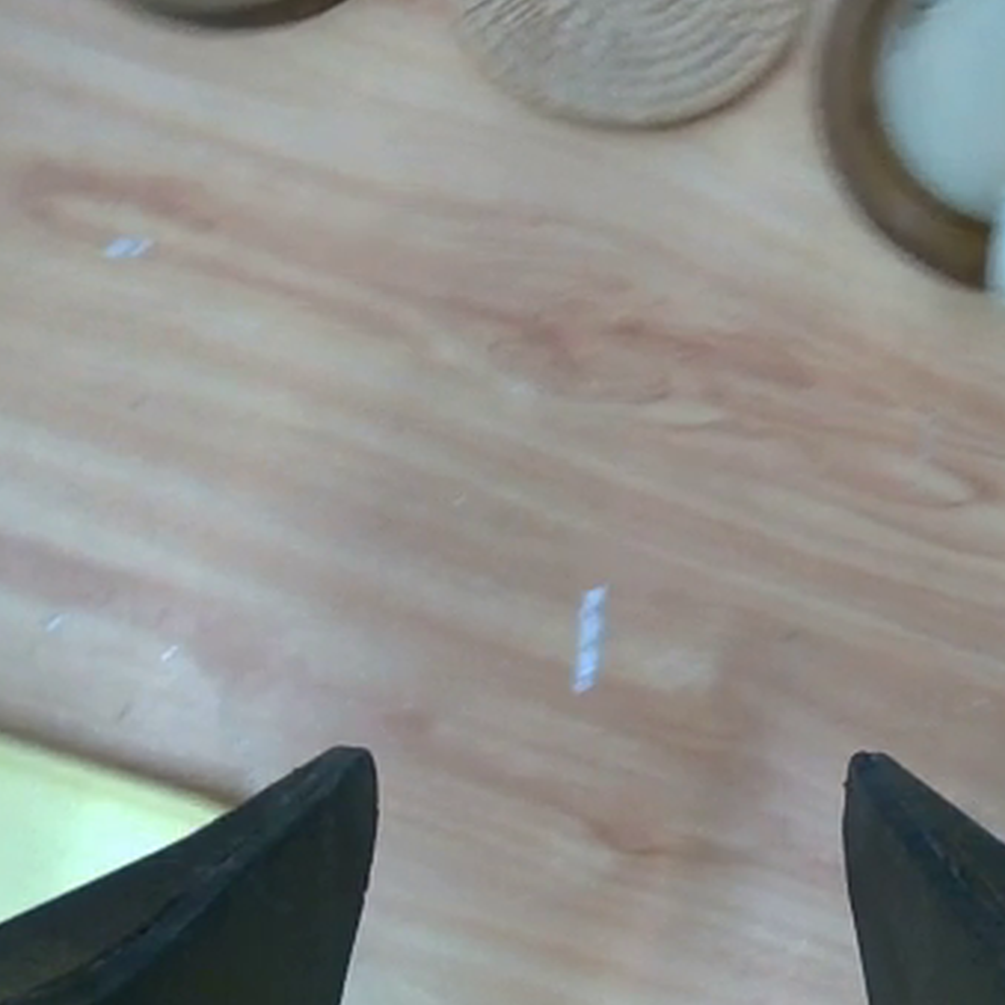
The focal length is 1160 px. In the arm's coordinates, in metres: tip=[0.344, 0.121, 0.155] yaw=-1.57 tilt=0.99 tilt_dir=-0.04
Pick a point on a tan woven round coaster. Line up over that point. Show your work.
Tan woven round coaster: at (641, 28)
Going straight down, the gripper lands at: (596, 775)
Gap right in the image ≈ 0.011 m
Gap up in the image ≈ 0.195 m
Image right, in the arm's axes = (cos(yaw), sin(yaw)) = (cos(-1.57), sin(-1.57)) = (0.001, -1.000)
Image up, in the arm's axes = (-sin(yaw), cos(yaw)) = (1.000, 0.001)
Move = gap right × image right + gap up × image up = 0.011 × (0.001, -1.000) + 0.195 × (1.000, 0.001) = (0.195, -0.011) m
New position = tip + move = (0.344, 0.121) + (0.195, -0.011) = (0.539, 0.110) m
Distance to move = √(0.195² + (-0.011)²) = 0.195 m
Lined up before moving (within 0.02 m)? 0.195 ≥ 0.02, so no
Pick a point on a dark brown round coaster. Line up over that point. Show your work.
Dark brown round coaster: at (938, 235)
Going straight down, the gripper lands at: (596, 775)
Gap right in the image ≈ 0.089 m
Gap up in the image ≈ 0.139 m
Image right, in the arm's axes = (cos(yaw), sin(yaw)) = (cos(-1.57), sin(-1.57)) = (0.001, -1.000)
Image up, in the arm's axes = (-sin(yaw), cos(yaw)) = (1.000, 0.001)
Move = gap right × image right + gap up × image up = 0.089 × (0.001, -1.000) + 0.139 × (1.000, 0.001) = (0.139, -0.089) m
New position = tip + move = (0.344, 0.121) + (0.139, -0.089) = (0.483, 0.032) m
Distance to move = √(0.139² + (-0.089)²) = 0.165 m
Lined up before moving (within 0.02 m)? 0.165 ≥ 0.02, so no
